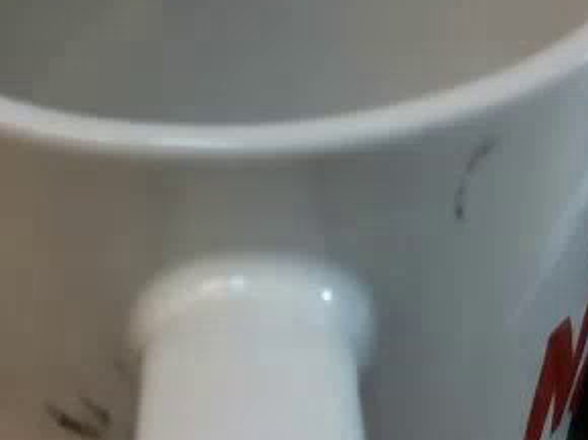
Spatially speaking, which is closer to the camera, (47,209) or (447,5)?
(47,209)

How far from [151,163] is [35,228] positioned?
1.4 cm

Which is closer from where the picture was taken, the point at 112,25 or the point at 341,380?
the point at 341,380

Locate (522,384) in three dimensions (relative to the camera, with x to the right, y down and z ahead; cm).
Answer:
(2.2, 1.6, 12.2)

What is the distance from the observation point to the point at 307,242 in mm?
94

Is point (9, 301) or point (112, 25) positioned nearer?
point (9, 301)

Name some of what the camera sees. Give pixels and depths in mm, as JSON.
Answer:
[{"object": "white mug", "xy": [35, 240], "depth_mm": 97}]

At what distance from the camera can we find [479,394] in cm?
11.7

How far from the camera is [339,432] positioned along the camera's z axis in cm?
8.2

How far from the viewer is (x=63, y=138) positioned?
0.089 meters

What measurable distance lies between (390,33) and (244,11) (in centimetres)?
1.9

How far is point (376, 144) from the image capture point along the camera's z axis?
0.089m

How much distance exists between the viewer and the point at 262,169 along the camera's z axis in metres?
0.088

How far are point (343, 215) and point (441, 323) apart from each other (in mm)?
18

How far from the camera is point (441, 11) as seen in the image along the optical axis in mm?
155

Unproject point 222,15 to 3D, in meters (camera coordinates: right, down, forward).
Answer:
(-0.009, -0.027, 0.164)

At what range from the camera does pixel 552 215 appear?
4.16 inches
